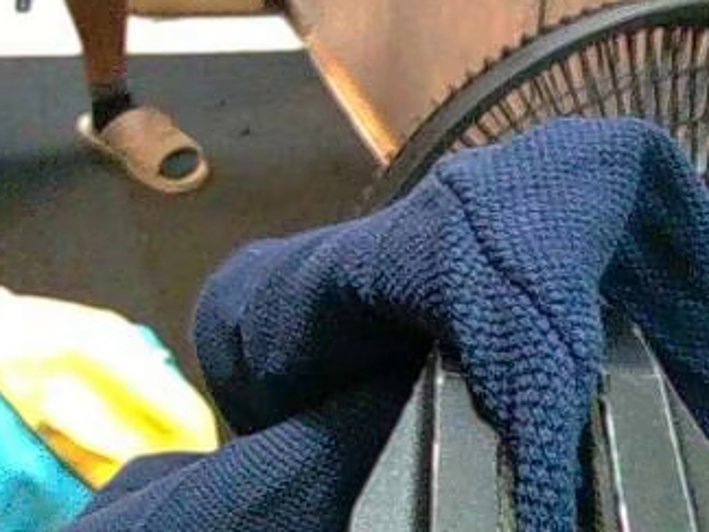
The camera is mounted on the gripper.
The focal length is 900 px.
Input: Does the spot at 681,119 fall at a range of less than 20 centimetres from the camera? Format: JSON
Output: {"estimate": false}
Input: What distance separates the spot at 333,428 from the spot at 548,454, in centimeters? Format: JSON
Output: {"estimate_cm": 4.2}
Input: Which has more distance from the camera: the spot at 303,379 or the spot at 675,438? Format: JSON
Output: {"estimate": "spot at 303,379"}
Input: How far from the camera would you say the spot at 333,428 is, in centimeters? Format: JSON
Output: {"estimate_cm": 11.0}
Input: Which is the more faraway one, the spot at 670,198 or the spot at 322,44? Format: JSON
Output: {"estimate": "spot at 322,44"}
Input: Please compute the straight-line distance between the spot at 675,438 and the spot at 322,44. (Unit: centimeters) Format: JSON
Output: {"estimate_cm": 161.6}
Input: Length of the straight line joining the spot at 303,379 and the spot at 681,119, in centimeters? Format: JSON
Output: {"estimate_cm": 30.2}
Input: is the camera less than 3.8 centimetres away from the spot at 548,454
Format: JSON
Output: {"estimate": false}
